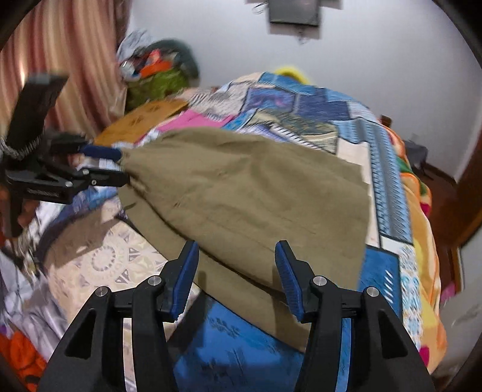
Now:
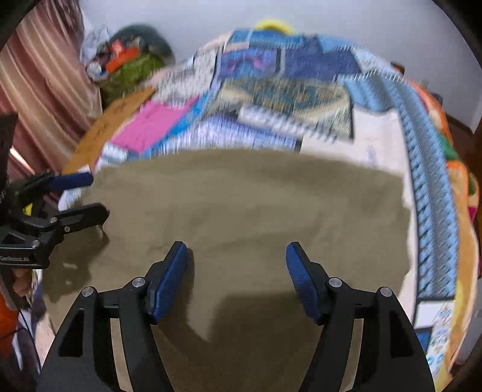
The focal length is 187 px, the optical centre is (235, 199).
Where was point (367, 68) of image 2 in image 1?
[355, 115]
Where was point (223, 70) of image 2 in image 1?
[251, 101]
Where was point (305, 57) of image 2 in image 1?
[313, 103]
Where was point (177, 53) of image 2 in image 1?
[204, 79]
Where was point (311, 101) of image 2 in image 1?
[313, 130]
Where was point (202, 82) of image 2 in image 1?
[234, 107]
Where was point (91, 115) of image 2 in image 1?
[113, 110]
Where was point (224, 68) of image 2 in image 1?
[252, 100]
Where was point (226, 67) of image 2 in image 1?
[254, 100]
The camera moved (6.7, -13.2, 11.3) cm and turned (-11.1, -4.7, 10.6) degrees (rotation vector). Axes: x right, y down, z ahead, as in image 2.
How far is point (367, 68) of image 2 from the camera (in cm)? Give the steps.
In image 1: (355, 115)
Lens distortion: too large to triangulate
Estimated depth ≈ 25.0 cm
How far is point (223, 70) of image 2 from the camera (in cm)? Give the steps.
In image 1: (251, 101)
Lens distortion: too large to triangulate
Estimated depth ≈ 46.0 cm
